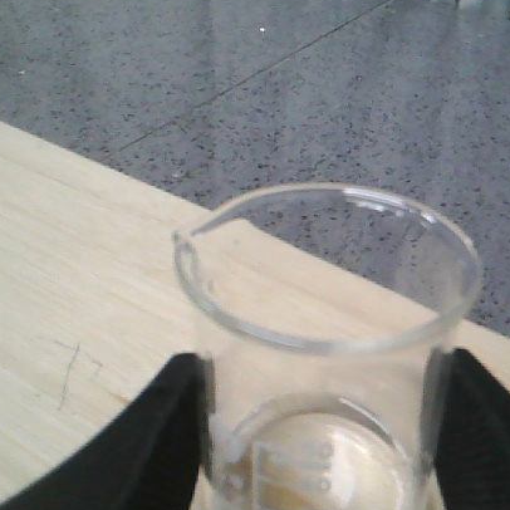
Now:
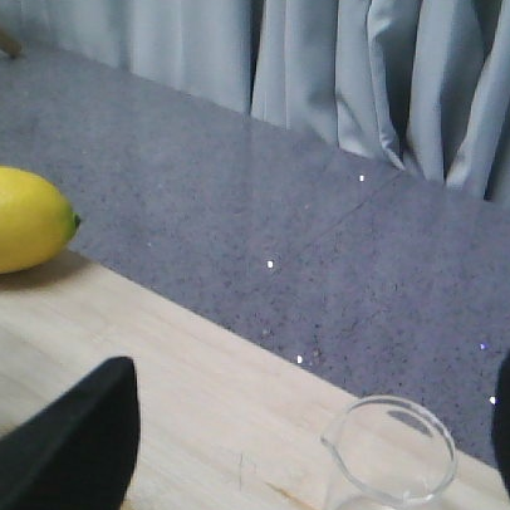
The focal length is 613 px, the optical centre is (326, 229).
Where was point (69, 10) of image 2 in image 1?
out of view
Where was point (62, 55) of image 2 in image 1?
out of view
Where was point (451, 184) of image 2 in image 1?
[465, 2]
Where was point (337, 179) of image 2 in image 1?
[308, 1]
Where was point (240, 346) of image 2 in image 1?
[116, 182]
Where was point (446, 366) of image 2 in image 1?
[461, 212]
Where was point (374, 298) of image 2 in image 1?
[352, 130]
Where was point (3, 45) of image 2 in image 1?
out of view
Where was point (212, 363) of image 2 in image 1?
[62, 207]
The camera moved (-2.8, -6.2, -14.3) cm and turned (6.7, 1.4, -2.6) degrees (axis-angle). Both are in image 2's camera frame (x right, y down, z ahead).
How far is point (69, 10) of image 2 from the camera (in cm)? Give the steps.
In image 1: out of view, so can't triangulate
Depth by eye: about 80.1 cm
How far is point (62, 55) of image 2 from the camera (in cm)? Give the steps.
In image 1: out of view, so can't triangulate
Depth by eye: about 81.3 cm
